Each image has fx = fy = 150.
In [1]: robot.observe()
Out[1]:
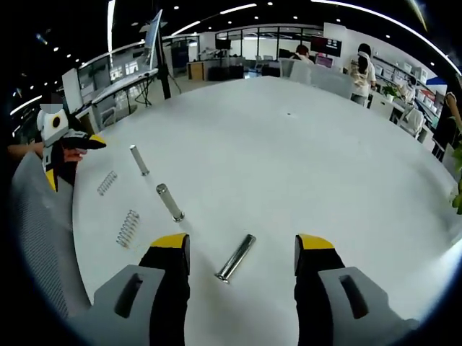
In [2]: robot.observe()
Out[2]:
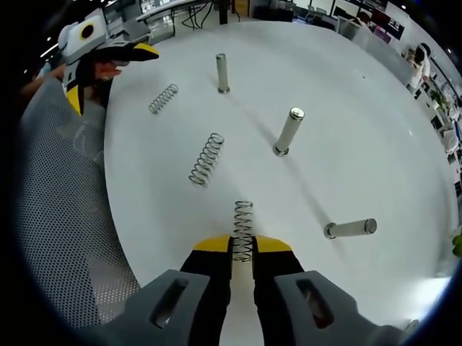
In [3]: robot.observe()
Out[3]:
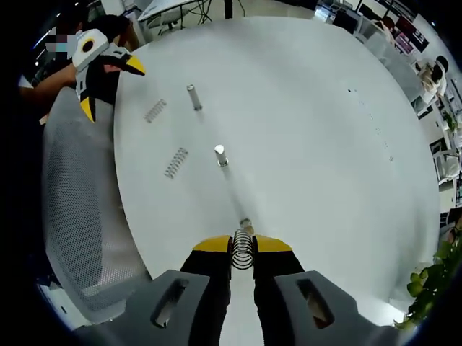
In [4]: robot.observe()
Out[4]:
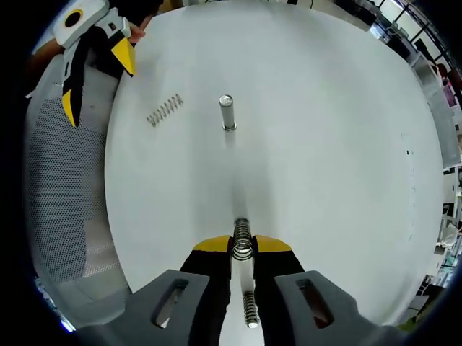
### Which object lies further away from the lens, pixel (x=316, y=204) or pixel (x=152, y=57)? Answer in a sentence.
Depth comparison of pixel (x=316, y=204) and pixel (x=152, y=57): the farther is pixel (x=152, y=57).

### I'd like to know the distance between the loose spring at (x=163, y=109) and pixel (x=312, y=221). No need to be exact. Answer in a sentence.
From the loose spring at (x=163, y=109) to pixel (x=312, y=221) it is 23cm.

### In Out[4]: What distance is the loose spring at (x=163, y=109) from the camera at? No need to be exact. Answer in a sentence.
The loose spring at (x=163, y=109) lies at roughly 17cm from the camera.

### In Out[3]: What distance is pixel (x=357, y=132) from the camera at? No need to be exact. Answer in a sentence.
Pixel (x=357, y=132) appears at a camera distance of 26cm.

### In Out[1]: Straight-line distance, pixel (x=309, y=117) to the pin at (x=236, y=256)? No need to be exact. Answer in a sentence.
Taking depth into account, pixel (x=309, y=117) and the pin at (x=236, y=256) are 42cm apart.

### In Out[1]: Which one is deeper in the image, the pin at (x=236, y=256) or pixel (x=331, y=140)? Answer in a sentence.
Between the pin at (x=236, y=256) and pixel (x=331, y=140), the one that lies farther from the camera is pixel (x=331, y=140).

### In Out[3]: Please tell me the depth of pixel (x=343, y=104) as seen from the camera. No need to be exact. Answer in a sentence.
The depth of pixel (x=343, y=104) is 27cm.

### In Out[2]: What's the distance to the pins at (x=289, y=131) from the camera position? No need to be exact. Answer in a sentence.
From the lens, the pins at (x=289, y=131) is about 12cm away.

